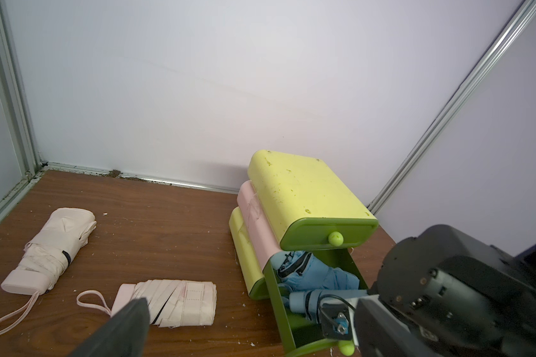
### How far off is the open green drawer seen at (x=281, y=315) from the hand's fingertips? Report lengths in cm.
Close to 26.3 cm.

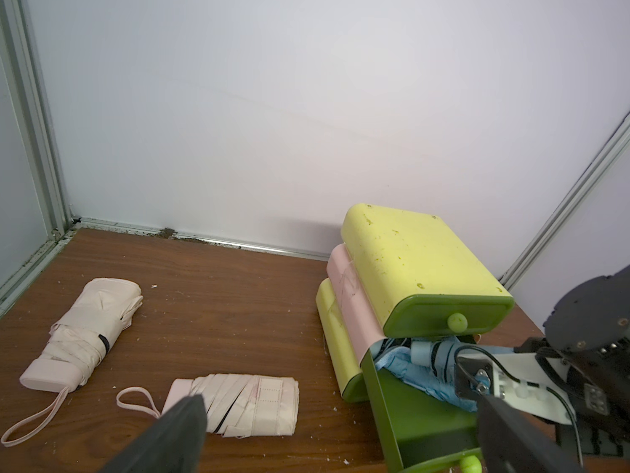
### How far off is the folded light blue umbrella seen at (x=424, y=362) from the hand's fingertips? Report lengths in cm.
Close to 30.2 cm.

